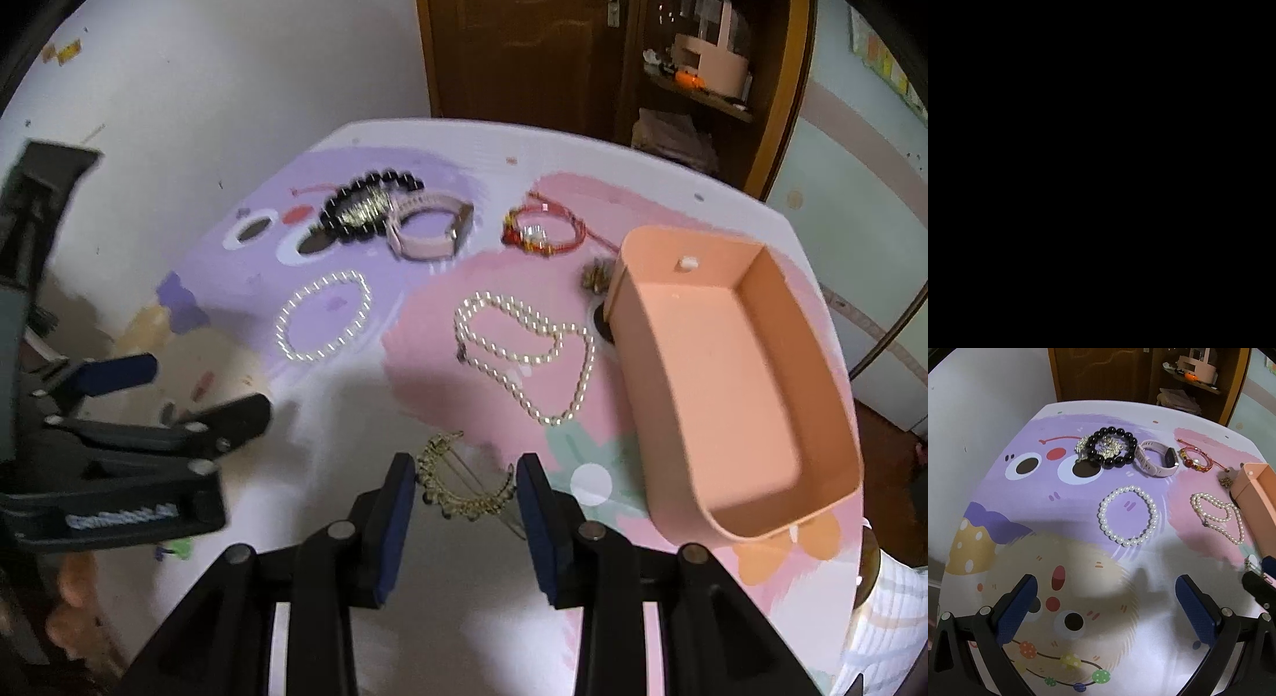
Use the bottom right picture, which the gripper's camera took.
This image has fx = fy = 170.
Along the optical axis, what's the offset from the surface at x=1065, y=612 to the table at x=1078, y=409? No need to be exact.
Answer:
20 centimetres
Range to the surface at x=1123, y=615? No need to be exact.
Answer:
14 centimetres
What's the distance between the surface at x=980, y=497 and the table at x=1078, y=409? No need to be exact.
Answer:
30 centimetres
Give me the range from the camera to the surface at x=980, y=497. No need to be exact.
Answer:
21 centimetres
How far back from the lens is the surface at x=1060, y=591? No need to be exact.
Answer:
15 centimetres
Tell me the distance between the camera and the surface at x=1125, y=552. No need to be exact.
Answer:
17 centimetres
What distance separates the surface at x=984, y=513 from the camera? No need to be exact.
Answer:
20 centimetres
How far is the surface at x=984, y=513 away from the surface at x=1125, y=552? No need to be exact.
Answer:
20 centimetres
